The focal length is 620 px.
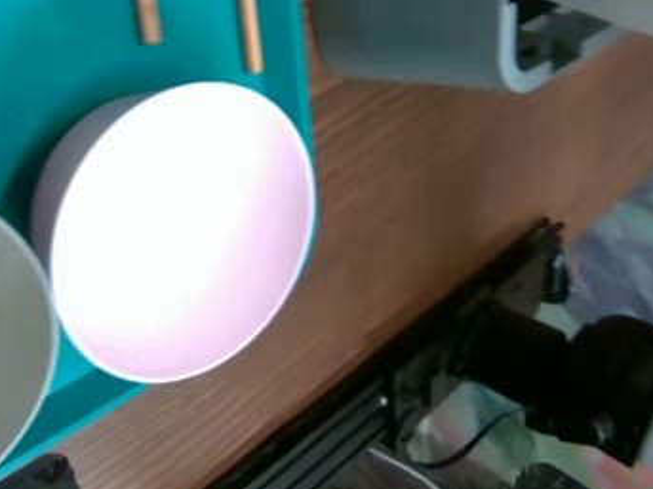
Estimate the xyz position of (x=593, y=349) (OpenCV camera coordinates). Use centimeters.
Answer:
(16.7, 6.6, 39.2)

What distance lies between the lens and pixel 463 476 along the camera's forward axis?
4.612 feet

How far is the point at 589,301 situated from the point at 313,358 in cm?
73.8

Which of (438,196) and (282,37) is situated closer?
(282,37)

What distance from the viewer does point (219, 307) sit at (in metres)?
0.290

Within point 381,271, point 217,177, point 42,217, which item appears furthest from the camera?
point 381,271

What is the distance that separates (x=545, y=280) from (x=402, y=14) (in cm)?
34.0

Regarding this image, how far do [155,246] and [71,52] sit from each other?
0.282ft

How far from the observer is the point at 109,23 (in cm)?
23.2

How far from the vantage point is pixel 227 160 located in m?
0.273

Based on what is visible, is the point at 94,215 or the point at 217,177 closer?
the point at 94,215

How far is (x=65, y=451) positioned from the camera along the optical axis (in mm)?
279

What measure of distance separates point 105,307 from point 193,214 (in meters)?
0.058

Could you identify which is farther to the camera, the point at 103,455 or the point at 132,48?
the point at 103,455

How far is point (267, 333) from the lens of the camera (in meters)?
0.355

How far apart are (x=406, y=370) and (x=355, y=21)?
237 mm

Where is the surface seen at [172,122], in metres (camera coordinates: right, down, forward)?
(-0.060, -0.047, 0.240)

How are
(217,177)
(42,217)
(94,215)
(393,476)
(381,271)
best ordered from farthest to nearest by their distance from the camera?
(393,476) → (381,271) → (217,177) → (94,215) → (42,217)

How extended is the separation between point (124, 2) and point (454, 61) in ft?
0.443

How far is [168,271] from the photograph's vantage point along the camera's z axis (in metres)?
0.279

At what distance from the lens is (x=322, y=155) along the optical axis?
1.130ft

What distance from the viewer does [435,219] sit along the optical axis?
0.442 meters

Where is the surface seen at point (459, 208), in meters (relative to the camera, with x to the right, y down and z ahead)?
(0.097, -0.026, 0.460)
